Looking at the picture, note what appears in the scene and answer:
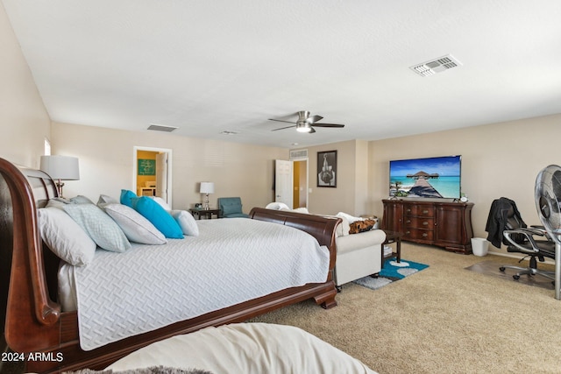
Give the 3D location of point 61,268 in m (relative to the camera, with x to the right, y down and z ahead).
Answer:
(-1.18, 0.44, 1.45)

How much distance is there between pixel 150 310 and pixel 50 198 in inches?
66.0

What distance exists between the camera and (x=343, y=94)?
341 centimetres

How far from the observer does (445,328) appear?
7.39 feet

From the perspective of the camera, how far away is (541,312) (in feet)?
8.43

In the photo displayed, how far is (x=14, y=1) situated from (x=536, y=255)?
18.8ft

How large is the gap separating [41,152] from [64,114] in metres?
1.02

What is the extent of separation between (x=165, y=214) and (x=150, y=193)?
22.6ft

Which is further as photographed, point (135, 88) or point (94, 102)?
point (94, 102)

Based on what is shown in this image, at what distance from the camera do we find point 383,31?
2.05m

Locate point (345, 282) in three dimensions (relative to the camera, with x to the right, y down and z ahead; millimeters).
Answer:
(725, 1060, 2984)

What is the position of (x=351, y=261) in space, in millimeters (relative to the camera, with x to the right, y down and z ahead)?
(806, 841, 3035)

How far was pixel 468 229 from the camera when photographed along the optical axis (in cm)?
507

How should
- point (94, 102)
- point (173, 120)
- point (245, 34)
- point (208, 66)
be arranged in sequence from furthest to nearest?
point (173, 120)
point (94, 102)
point (208, 66)
point (245, 34)

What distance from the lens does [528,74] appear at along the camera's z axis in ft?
9.08

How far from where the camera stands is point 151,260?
1.69 meters

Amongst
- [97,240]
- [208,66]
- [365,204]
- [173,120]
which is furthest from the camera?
[365,204]

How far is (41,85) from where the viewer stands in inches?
124

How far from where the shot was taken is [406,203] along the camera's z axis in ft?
18.6

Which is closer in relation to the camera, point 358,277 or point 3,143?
point 3,143

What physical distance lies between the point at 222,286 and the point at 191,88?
2.43 metres

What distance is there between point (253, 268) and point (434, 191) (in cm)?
484

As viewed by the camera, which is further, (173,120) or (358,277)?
(173,120)
